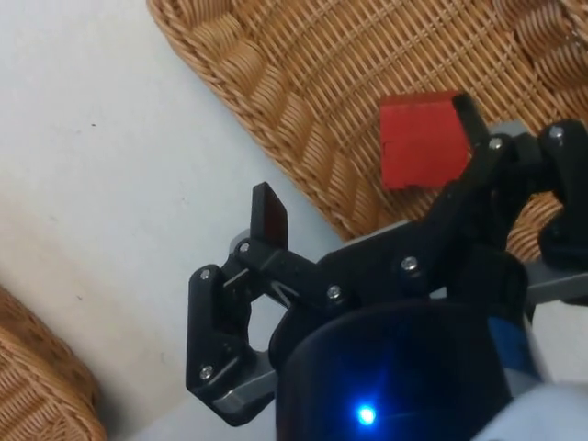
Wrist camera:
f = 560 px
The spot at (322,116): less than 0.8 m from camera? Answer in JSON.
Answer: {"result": true}
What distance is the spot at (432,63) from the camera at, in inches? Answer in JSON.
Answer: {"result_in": 14.1}
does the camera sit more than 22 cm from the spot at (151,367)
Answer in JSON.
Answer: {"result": true}
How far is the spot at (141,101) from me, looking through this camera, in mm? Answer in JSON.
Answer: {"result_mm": 394}
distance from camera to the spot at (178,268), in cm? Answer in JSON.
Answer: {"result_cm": 43.9}
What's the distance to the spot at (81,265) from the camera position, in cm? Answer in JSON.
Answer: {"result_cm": 44.4}
